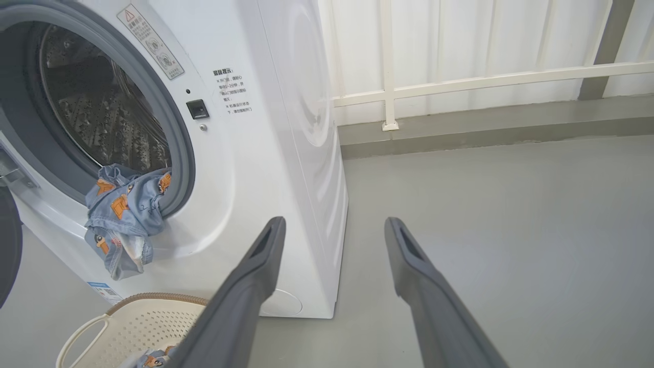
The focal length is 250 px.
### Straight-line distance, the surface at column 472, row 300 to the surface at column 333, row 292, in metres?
It's about 0.274m.

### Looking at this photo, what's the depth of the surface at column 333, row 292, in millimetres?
509mm.

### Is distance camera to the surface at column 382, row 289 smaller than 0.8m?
Yes

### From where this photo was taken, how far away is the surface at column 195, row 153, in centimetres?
Maybe 33.7cm.

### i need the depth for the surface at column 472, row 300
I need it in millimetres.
About 484mm.

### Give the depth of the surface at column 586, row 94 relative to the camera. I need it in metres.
0.996m.

